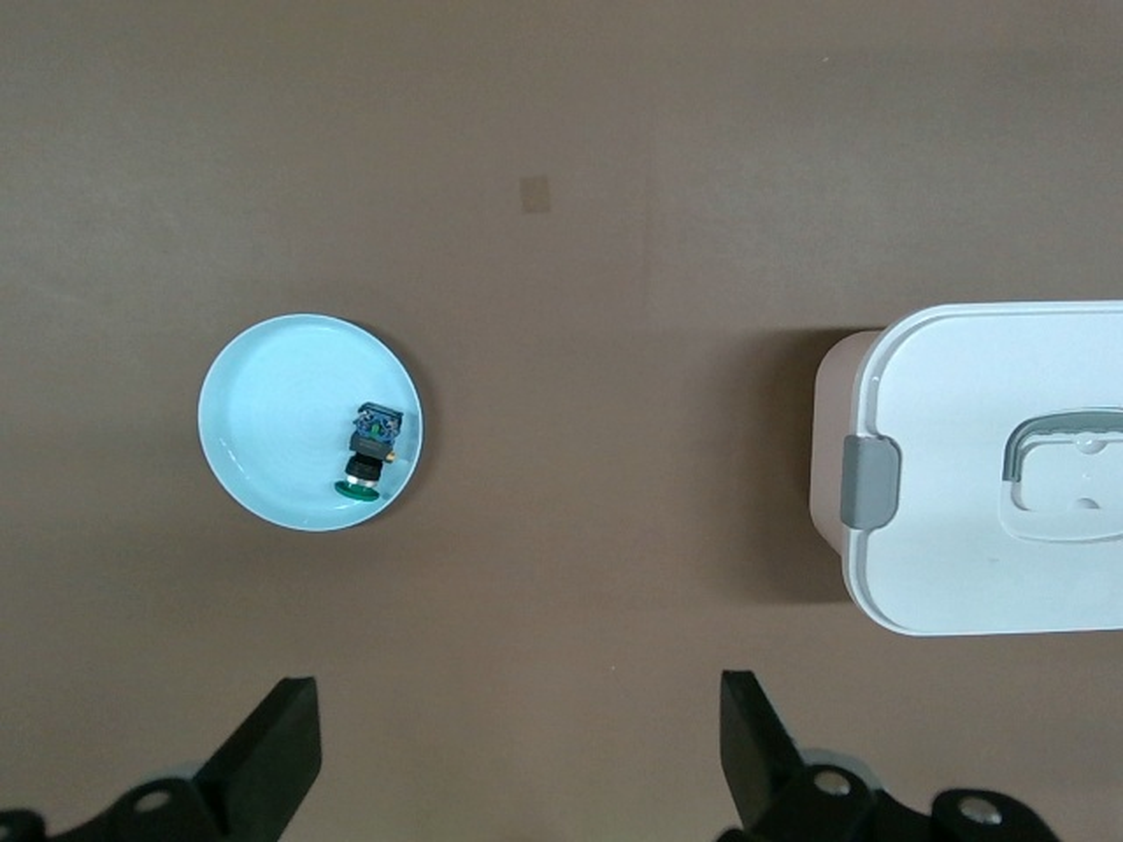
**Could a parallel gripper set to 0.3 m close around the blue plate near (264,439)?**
Yes

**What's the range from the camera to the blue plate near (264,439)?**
58.8 cm

